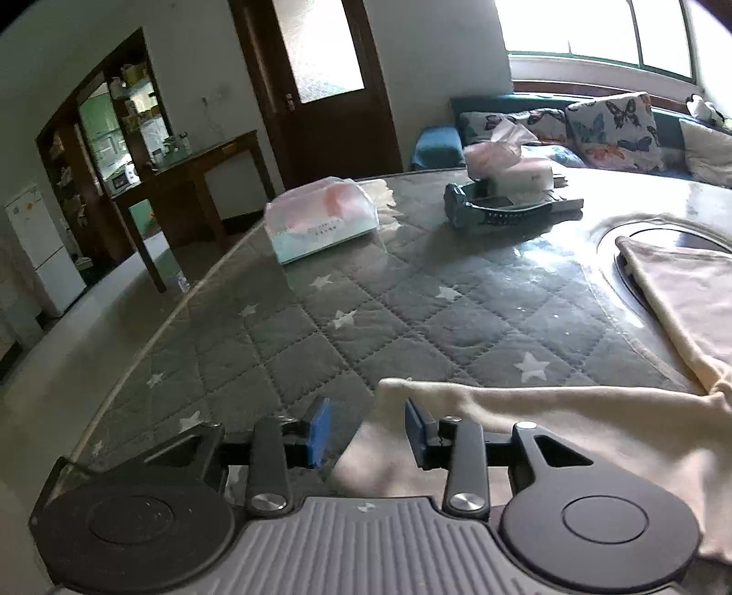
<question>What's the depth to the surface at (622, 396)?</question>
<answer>150 mm.</answer>
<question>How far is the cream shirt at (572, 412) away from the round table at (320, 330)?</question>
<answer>194 mm.</answer>
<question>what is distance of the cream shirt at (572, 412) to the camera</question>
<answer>158 mm.</answer>
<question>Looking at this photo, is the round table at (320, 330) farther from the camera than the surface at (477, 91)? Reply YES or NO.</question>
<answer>NO.</answer>
